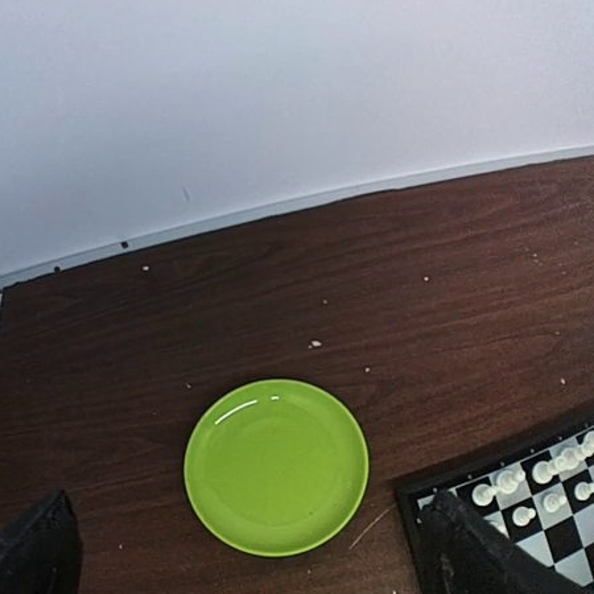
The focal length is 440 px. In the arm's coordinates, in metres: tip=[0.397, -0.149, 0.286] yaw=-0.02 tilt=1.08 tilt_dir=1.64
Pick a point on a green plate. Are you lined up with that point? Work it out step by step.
Green plate: pixel (276, 462)
Going straight down, the gripper lands at: (300, 561)
Offset right in the picture ≈ -0.017 m
Offset up in the picture ≈ 0.084 m
Picture right, in the arm's axes = (cos(yaw), sin(yaw)) = (cos(-0.02), sin(-0.02)) = (1.000, -0.020)
Picture up, in the arm's axes = (-sin(yaw), cos(yaw)) = (0.020, 1.000)
Move = offset right · picture right + offset up · picture up = -0.017 · (1.000, -0.020) + 0.084 · (0.020, 1.000) = (-0.015, 0.084) m
New position = tip + move = (0.397, -0.149) + (-0.015, 0.084) = (0.382, -0.065) m
Distance to move = √((-0.015)² + 0.084²) = 0.085 m
Lined up (within 0.02 m)? 0.085 ≥ 0.02, so no
